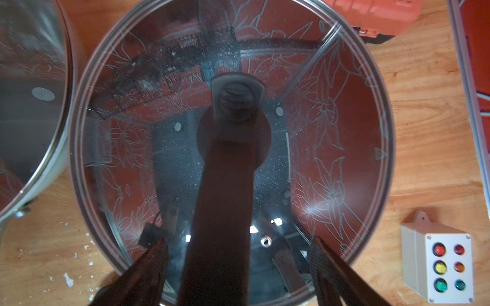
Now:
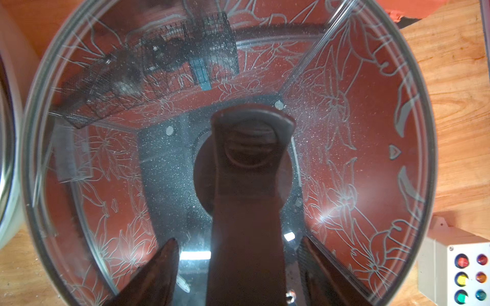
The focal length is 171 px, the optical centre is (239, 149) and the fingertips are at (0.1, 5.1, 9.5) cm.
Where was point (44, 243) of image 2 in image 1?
[83, 200]
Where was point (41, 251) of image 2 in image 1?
[81, 206]
